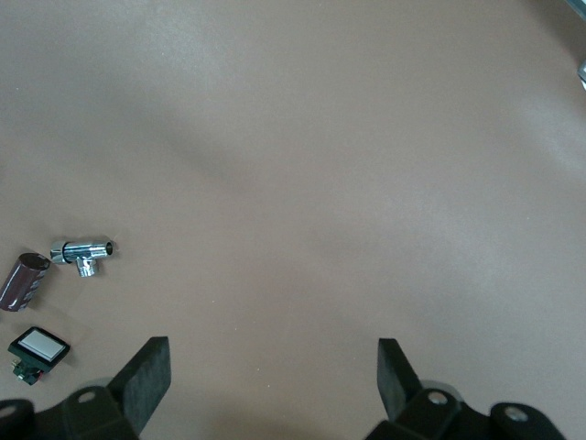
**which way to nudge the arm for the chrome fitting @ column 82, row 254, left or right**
left

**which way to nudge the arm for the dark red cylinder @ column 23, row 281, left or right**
left

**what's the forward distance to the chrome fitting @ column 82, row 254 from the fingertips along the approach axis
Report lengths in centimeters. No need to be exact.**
22

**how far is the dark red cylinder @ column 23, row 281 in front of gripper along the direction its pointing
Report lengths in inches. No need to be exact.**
8

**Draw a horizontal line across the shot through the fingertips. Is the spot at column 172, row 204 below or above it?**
above

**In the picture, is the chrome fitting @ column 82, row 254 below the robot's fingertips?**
no

